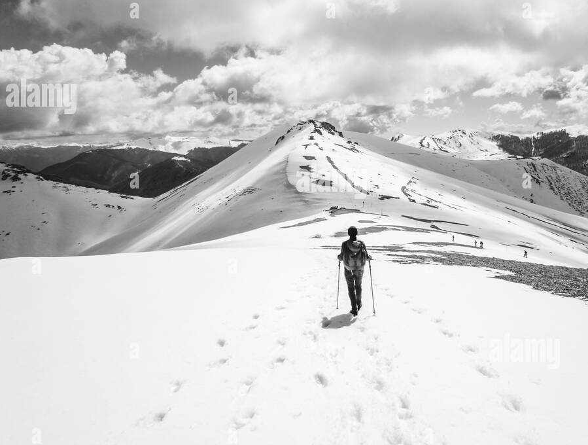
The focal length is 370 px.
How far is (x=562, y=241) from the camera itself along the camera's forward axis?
74317 millimetres

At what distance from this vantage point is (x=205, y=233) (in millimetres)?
80263

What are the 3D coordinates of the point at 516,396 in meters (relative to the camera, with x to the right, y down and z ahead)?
(4.04, 3.17, 6.40)

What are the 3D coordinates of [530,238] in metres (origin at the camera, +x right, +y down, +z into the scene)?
(38.93, 2.71, 57.19)

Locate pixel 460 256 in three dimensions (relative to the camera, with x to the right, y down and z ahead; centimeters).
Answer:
(1301, 270, 2770)

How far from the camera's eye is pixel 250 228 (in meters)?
70.6

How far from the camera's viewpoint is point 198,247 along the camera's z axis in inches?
1489

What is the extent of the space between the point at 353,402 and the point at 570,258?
52451mm

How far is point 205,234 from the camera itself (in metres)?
80.0

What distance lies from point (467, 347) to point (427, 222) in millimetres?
53335

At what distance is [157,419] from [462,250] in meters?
32.6

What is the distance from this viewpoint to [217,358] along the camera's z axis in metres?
8.87

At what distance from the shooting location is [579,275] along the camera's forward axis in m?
22.8

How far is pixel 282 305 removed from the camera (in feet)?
43.4

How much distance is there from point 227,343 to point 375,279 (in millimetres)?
10227

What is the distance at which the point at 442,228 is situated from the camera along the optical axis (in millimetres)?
54271

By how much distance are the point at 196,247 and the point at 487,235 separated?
43.9 metres
